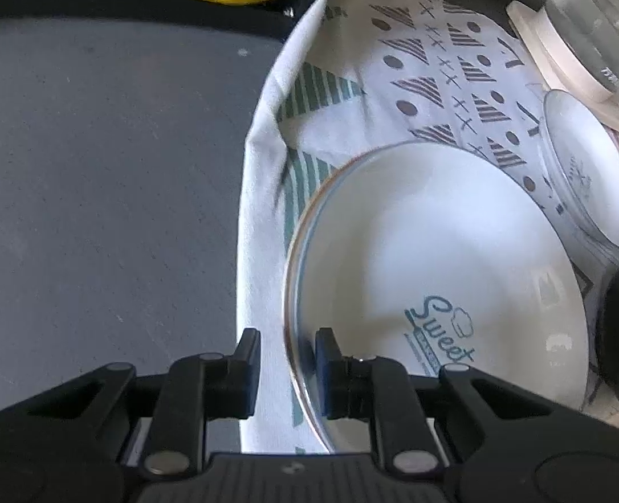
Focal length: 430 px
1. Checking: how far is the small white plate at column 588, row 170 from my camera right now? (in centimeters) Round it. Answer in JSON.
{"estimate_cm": 38}
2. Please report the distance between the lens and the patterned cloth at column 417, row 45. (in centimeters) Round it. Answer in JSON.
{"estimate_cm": 32}
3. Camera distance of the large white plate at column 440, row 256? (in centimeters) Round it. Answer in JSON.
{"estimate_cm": 23}
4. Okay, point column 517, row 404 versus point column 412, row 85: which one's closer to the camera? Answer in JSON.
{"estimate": "point column 517, row 404"}
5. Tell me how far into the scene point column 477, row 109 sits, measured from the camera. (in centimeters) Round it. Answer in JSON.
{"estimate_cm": 33}
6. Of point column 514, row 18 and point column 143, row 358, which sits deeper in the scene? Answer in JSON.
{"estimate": "point column 514, row 18"}
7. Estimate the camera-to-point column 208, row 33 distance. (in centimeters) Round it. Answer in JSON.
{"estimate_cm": 25}
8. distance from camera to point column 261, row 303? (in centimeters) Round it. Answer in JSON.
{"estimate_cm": 20}
